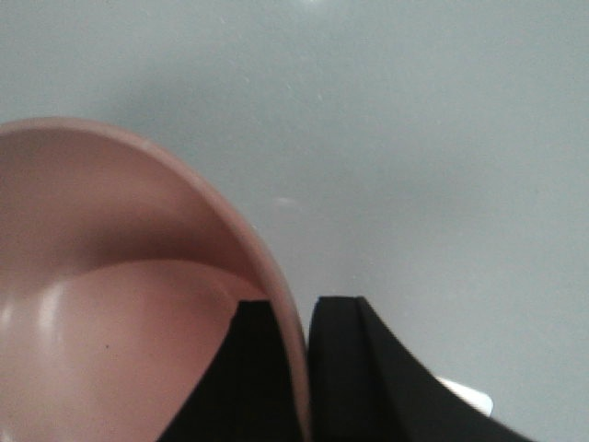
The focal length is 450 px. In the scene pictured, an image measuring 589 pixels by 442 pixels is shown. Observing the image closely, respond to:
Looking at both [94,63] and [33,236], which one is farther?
[94,63]

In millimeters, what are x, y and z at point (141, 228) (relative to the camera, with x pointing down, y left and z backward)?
(6, 49, -146)

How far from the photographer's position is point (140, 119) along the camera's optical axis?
0.802 feet

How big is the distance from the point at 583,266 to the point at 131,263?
7.57 inches

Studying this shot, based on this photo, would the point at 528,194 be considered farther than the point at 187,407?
Yes

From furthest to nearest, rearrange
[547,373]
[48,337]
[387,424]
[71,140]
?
1. [547,373]
2. [48,337]
3. [71,140]
4. [387,424]

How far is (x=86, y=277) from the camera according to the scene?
0.154 meters

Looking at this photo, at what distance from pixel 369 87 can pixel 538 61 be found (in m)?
0.079

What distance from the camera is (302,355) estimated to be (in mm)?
94

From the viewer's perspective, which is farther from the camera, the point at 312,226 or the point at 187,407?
the point at 312,226

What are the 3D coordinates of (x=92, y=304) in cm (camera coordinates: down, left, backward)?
(3.2, 6.7, -15.3)

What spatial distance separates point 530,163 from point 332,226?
0.315ft

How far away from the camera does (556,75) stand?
21.3 cm

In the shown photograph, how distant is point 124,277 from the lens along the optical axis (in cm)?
15.4

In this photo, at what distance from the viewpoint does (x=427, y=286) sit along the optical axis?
0.215m

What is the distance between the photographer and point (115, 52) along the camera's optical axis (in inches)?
9.85

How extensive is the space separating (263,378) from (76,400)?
0.094 m

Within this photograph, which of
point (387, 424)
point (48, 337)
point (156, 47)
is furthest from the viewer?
point (156, 47)

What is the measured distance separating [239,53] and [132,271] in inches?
5.31

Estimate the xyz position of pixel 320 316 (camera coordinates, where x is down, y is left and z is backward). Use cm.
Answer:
(2.4, -0.7, -10.4)

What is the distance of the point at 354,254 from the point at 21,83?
0.687 feet

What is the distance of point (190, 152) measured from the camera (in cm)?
23.8

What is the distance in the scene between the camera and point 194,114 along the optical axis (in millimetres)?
239
